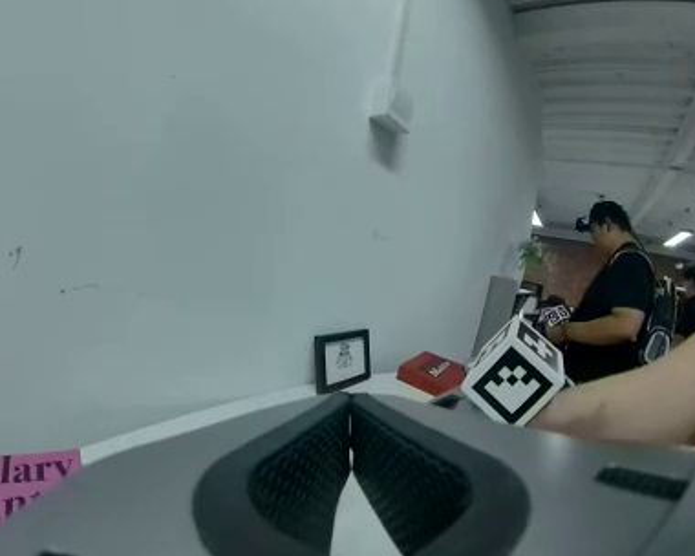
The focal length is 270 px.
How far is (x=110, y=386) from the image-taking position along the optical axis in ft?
0.92

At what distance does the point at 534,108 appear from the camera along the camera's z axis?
154.7cm

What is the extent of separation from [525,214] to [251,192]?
185.5 cm

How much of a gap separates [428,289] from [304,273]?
463mm

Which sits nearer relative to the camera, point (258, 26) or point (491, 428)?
point (491, 428)

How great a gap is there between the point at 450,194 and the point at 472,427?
0.82 meters

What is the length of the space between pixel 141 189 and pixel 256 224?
16.3 cm

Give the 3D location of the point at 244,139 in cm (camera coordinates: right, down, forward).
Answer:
(-14.3, -19.2, 34.3)

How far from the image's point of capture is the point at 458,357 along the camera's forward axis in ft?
3.79

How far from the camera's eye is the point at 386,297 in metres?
0.66

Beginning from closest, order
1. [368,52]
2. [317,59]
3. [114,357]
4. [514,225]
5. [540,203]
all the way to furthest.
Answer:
[114,357] → [317,59] → [368,52] → [514,225] → [540,203]

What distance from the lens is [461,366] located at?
2.267 ft

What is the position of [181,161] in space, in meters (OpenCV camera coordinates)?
(-0.206, -0.143, 0.295)

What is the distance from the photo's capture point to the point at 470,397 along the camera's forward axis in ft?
0.73

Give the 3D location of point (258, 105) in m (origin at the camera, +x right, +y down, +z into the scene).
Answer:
(-0.126, -0.247, 0.342)

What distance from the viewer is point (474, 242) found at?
100.9cm

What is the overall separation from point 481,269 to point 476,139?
0.54 meters

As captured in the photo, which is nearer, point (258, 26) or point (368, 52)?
point (258, 26)

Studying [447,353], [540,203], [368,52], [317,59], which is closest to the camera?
[317,59]

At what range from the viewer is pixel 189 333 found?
34.9 cm

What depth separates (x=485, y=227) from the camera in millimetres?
1068

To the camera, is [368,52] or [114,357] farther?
[368,52]

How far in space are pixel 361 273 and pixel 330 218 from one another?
14.5 cm
